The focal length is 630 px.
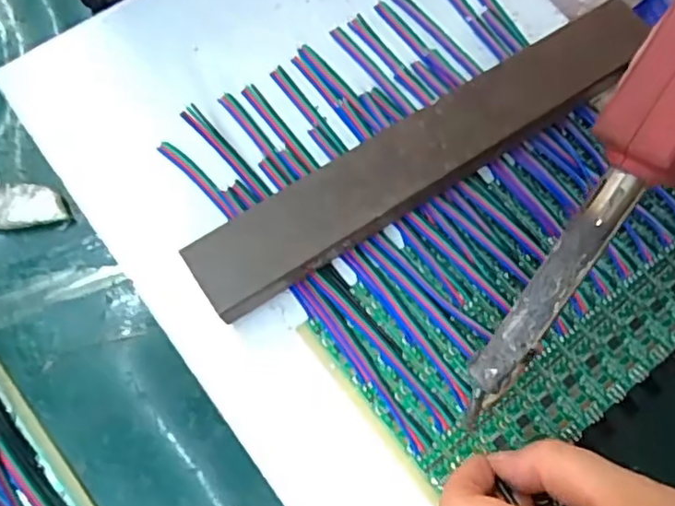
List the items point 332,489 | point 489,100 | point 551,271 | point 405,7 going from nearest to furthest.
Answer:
point 551,271, point 332,489, point 489,100, point 405,7

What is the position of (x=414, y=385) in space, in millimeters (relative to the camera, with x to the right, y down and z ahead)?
(29, 50, 233)

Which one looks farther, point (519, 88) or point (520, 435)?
point (519, 88)

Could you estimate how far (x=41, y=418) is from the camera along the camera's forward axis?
268mm

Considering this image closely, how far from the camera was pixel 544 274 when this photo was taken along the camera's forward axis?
0.637ft

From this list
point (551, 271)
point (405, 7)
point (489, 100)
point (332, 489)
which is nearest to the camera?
point (551, 271)

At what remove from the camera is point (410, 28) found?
0.282 metres

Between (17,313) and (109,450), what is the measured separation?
0.236 feet

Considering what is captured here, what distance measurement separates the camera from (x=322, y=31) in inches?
11.04

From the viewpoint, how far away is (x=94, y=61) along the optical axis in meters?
0.273

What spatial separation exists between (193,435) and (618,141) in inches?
7.80

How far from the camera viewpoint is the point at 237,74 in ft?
0.901

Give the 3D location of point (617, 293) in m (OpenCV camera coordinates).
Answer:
(0.112, 0.016, 0.242)

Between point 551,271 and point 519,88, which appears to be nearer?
point 551,271

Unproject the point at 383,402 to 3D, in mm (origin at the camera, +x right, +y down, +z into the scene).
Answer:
(17, 56, 231)

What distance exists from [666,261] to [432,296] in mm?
98

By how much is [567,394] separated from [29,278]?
0.232 metres

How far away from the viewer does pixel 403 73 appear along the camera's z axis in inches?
10.82

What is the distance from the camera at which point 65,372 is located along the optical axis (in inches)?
10.67

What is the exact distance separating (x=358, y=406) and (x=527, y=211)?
10.5 cm

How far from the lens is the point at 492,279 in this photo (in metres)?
0.245

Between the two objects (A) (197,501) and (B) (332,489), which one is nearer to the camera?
(B) (332,489)

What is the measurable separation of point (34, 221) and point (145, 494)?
12.8 centimetres
